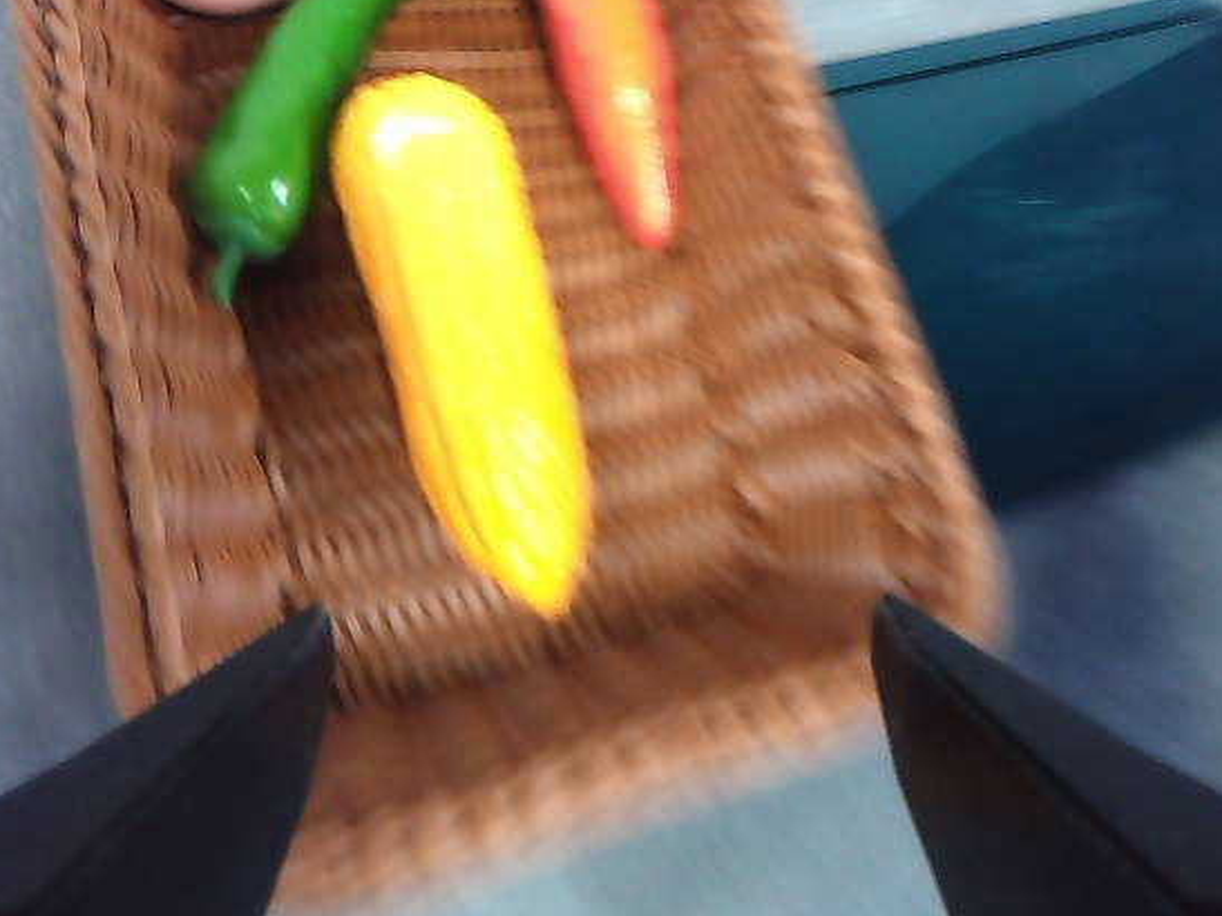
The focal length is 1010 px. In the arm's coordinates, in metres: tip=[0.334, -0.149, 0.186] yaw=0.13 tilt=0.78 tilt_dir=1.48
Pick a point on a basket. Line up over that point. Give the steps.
Basket: pixel (814, 519)
Where the gripper would land: (498, 715)
Offset right in the image ≈ 0.086 m
Offset up in the image ≈ 0.052 m
Image right, in the arm's axes = (cos(yaw), sin(yaw)) = (cos(0.13), sin(0.13)) = (0.992, 0.130)
Image up, in the arm's axes = (-sin(yaw), cos(yaw)) = (-0.130, 0.992)
Move = offset right × image right + offset up × image up = 0.086 × (0.992, 0.130) + 0.052 × (-0.130, 0.992) = (0.079, 0.063) m
Target = tip + move = (0.334, -0.149) + (0.079, 0.063) = (0.413, -0.086) m
Length of the move = √(0.079² + 0.063²) = 0.101 m
Already lined up (within 0.02 m)? 0.101 ≥ 0.02, so no
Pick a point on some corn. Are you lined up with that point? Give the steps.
Corn: pixel (461, 329)
Where the gripper would land: (498, 715)
Offset right in the image ≈ -0.015 m
Offset up in the image ≈ 0.088 m
Image right, in the arm's axes = (cos(yaw), sin(yaw)) = (cos(0.13), sin(0.13)) = (0.992, 0.130)
Image up, in the arm's axes = (-sin(yaw), cos(yaw)) = (-0.130, 0.992)
Move = offset right × image right + offset up × image up = -0.015 × (0.992, 0.130) + 0.088 × (-0.130, 0.992) = (-0.026, 0.085) m
Target = tip + move = (0.334, -0.149) + (-0.026, 0.085) = (0.308, -0.064) m
Length of the move = √((-0.026)² + 0.085²) = 0.089 m
Lined up (within 0.02 m)? 0.089 ≥ 0.02, so no
